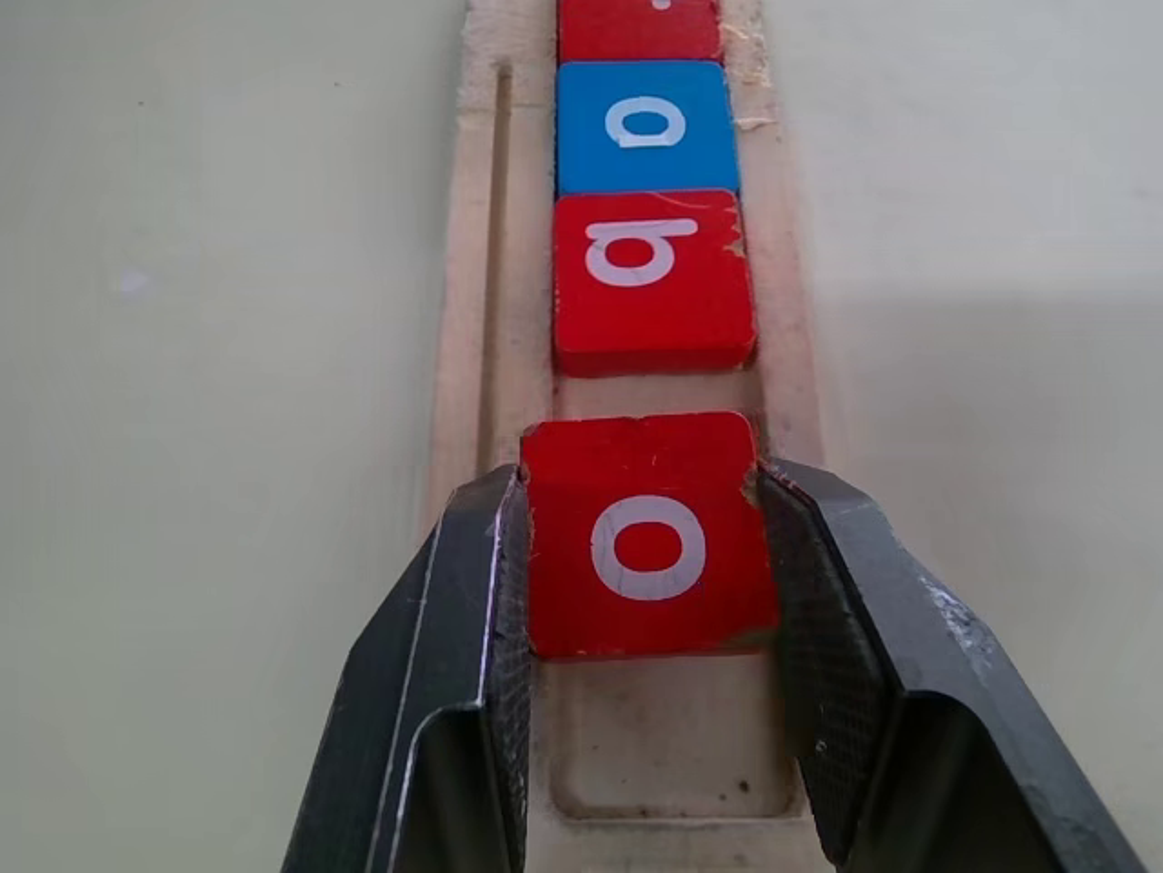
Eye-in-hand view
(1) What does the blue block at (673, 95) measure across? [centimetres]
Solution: 3.0 centimetres
